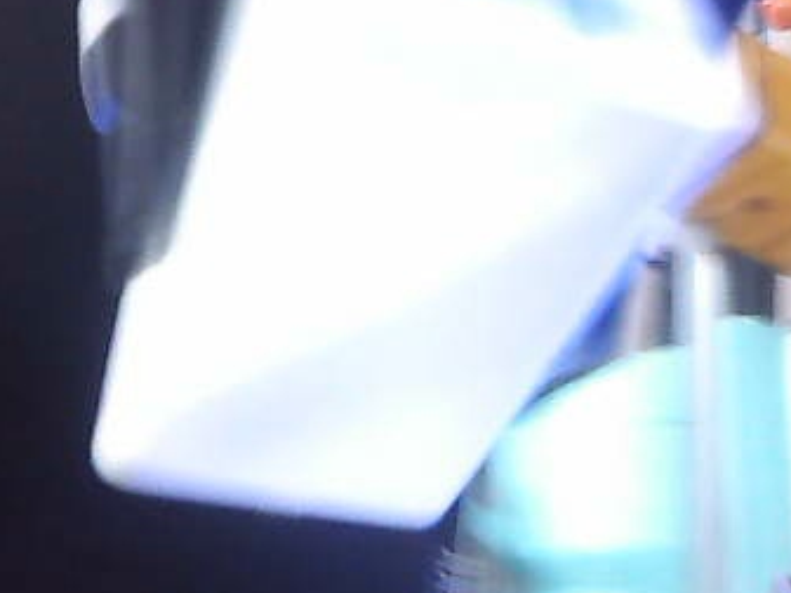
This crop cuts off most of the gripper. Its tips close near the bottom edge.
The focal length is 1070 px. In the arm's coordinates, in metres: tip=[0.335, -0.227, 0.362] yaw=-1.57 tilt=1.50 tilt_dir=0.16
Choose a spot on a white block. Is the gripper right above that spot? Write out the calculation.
White block: pixel (420, 184)
Going straight down, the gripper lands: right of the picture
Offset right in the picture ~ 0.027 m (measured parallel to the ground, though from here the point appears left of the landing spot)
Offset up in the picture ~ 0.022 m
Picture right, in the arm's axes = (cos(yaw), sin(yaw)) = (cos(-1.57), sin(-1.57)) = (0.001, -1.000)
Picture up, in the arm's axes = (-sin(yaw), cos(yaw)) = (1.000, 0.001)
Move = offset right * picture right + offset up * picture up = 0.027 * (0.001, -1.000) + 0.022 * (1.000, 0.001) = (0.022, -0.027) m
New position = tip + move = (0.335, -0.227) + (0.022, -0.027) = (0.357, -0.254) m
Distance to move = sqrt(0.022**2 + (-0.027)**2) = 0.035 m
Lined up (within 0.02 m)? 0.035 >= 0.02, so no
